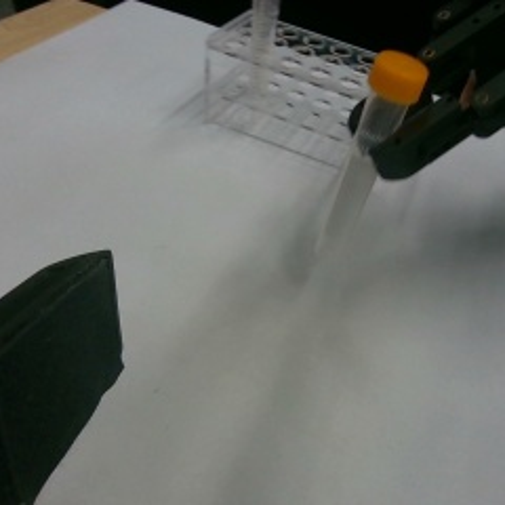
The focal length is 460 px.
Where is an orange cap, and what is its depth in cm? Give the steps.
Location: (398, 74)
Edges: (374, 66), (422, 87)
Apparent span = sqrt((422 - 374)**2 + (87 - 66)**2) = 52 px
Real span ~ 2.0 cm
Depth = focal length * real span / apparent span = 460 * 2.0 / 52 = 17.7 cm
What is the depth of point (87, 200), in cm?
31.1
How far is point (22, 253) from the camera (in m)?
0.273
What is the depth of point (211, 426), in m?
0.222
